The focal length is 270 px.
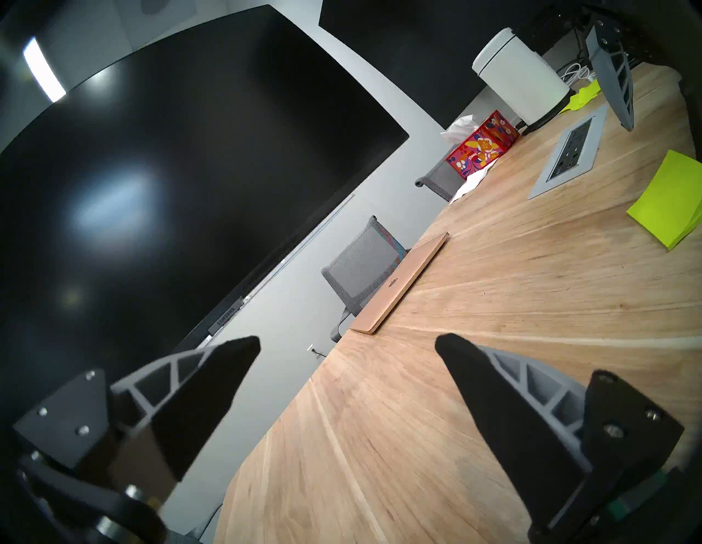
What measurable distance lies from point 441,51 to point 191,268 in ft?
4.625

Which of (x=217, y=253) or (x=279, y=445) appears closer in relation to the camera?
(x=217, y=253)

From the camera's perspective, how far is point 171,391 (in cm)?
6.5

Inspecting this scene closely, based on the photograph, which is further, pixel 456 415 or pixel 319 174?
pixel 319 174

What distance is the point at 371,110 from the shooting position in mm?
422

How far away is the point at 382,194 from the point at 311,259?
1000 mm

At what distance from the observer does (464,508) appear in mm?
142

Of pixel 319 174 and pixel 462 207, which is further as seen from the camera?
pixel 462 207

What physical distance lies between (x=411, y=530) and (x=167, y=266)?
0.309 meters

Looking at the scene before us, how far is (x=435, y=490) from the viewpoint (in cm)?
17.0

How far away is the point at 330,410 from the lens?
43.1 cm

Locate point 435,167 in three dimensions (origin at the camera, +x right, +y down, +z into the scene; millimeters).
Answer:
(360, -429, 1082)

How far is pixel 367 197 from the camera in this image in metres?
2.723

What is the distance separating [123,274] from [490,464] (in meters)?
0.347

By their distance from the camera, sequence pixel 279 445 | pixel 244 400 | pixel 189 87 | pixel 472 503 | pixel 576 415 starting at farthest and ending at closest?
pixel 244 400, pixel 279 445, pixel 189 87, pixel 472 503, pixel 576 415

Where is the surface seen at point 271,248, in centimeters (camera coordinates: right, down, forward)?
(-8.9, -2.6, 30.2)

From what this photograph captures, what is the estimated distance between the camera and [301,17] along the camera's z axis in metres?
1.875

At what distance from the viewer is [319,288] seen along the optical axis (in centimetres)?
258.9

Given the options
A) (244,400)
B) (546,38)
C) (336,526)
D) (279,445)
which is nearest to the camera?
(336,526)

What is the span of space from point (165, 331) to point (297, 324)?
2.328 meters

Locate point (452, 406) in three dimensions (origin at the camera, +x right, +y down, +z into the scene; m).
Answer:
(0.092, 0.122, 0.227)

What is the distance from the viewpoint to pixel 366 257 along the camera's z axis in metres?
1.421

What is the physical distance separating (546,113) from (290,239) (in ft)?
2.646
